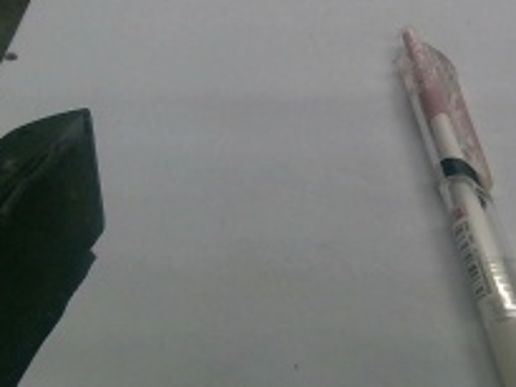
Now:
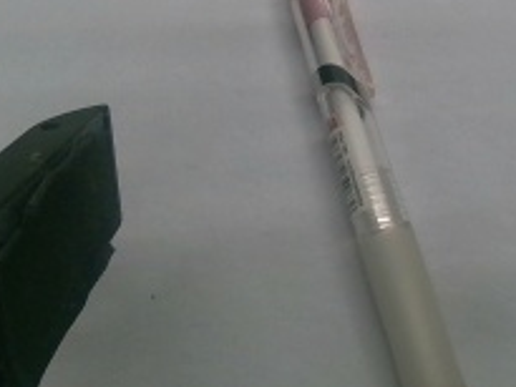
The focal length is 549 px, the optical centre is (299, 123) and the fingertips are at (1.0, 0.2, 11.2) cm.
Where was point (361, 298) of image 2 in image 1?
[490, 383]
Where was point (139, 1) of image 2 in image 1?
[272, 90]
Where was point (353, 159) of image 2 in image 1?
[480, 249]
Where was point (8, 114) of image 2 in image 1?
[162, 189]
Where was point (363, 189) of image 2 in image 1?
[491, 278]
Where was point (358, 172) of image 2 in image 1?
[485, 260]
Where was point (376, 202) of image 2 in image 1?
[504, 290]
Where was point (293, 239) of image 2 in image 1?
[423, 321]
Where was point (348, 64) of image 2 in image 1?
[468, 156]
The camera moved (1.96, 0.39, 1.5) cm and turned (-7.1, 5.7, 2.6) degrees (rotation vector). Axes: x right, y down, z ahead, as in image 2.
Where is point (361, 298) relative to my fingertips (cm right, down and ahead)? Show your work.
Same point in image 1: (490, 383)
Lens distortion: small
With the camera's turn undone = (490, 383) rotated by (7.1, -5.7, -2.6) degrees = (432, 291)
Shift in x = 432 - 361 = 71 px
Pixels from centre = 432 - 299 = 133 px
Depth = (focal length * move right - pixels from centre * move ahead) / shift = (549 * 1.96 - 133 * 1.5) / 71 = (1076.04 - 199.5) / 71 = 876.54 / 71 = 12.3 cm
Right of the camera = (x - centre x) * depth / focal length = (361 - 299) * 12.3 / 549 = 1.4 cm
Down from the camera = (y - centre y) * depth / focal length = (298 - 123) * 12.3 / 549 = 3.9 cm
From the fingertips = (right, down, depth) - fingertips = (1.4, 3.9, 12.3) - (1.0, 0.2, 11.2) = (0.4, 3.7, 1.1) cm
Between the fingers? no
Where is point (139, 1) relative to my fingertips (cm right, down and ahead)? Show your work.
Same point in image 1: (272, 90)
Lens distortion: small
With the camera's turn undone = (272, 90) rotated by (7.1, -5.7, -2.6) degrees = (213, 23)
Shift in x = 213 - 139 = 74 px
Pixels from centre = 213 - 299 = -86 px
Depth = (focal length * move right - pixels from centre * move ahead) / shift = (549 * 1.96 - (-86) * 1.5) / 74 = (1076.04 - (-129)) / 74 = 1205.04 / 74 = 16.3 cm
Right of the camera = (x - centre x) * depth / focal length = (139 - 299) * 16.3 / 549 = -4.8 cm
Down from the camera = (y - centre y) * depth / focal length = (1 - 123) * 16.3 / 549 = -3.6 cm
From the fingertips = (right, down, depth) - fingertips = (-4.8, -3.6, 16.3) - (1.0, 0.2, 11.2) = (-5.8, -3.8, 5.1) cm
Between the fingers? no
